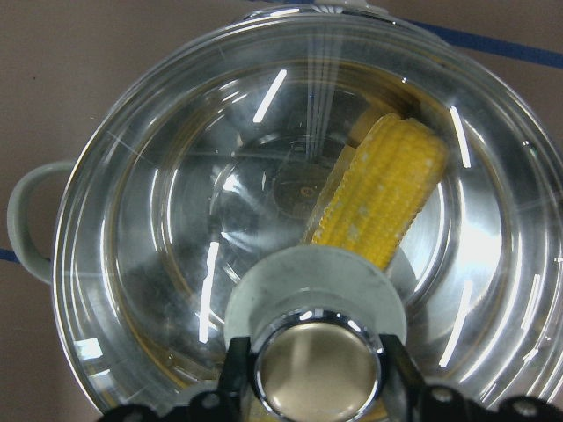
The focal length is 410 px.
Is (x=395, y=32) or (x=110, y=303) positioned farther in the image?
(x=110, y=303)

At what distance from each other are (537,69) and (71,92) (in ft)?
1.129

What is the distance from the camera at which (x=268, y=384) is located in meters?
0.139

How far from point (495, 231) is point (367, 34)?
12.5cm

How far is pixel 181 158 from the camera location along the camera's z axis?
25.0 cm

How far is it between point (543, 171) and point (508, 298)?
0.071 m

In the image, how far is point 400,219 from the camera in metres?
0.227

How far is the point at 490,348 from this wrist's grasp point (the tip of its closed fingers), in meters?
0.116

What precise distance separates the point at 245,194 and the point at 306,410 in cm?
17.8

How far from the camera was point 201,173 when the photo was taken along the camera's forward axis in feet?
0.902

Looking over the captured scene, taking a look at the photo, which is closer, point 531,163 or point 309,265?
point 309,265

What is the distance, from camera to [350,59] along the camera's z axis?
18.6cm

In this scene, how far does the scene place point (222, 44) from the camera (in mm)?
174

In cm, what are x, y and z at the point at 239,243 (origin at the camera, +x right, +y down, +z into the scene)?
(-3.5, 2.7, 30.3)

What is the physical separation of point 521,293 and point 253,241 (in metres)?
0.174

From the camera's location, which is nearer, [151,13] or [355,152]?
[355,152]

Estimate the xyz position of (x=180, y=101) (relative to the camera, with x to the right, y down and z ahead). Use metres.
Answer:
(-0.050, -0.051, 0.193)

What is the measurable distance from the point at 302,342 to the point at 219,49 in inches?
4.92

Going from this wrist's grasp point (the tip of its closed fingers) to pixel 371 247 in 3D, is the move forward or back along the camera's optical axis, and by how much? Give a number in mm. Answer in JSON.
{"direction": "forward", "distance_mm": 72}

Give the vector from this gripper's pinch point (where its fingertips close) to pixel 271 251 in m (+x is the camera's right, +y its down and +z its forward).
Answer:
(-0.021, -0.032, 0.102)

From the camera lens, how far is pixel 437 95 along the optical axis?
0.187 m

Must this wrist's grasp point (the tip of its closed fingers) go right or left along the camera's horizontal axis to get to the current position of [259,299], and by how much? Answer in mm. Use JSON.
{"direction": "left", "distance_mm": 21}

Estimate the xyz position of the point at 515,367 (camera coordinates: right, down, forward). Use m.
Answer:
(0.118, 0.083, 0.210)

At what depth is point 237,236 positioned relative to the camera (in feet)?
0.989

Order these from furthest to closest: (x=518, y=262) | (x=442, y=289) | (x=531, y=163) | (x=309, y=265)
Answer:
1. (x=442, y=289)
2. (x=518, y=262)
3. (x=531, y=163)
4. (x=309, y=265)

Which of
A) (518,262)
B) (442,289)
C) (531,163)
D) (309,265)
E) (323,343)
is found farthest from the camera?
(442,289)

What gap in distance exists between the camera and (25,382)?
380 millimetres
